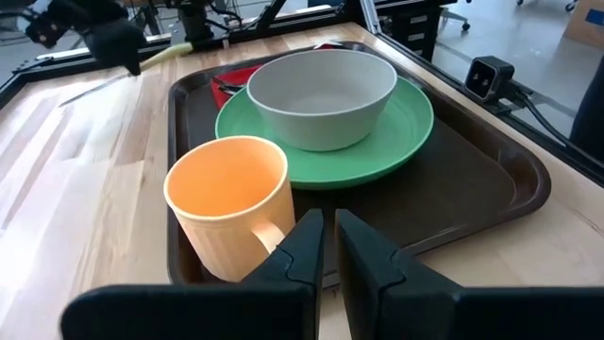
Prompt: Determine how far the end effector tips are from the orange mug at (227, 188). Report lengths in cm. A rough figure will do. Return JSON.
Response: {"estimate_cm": 17}

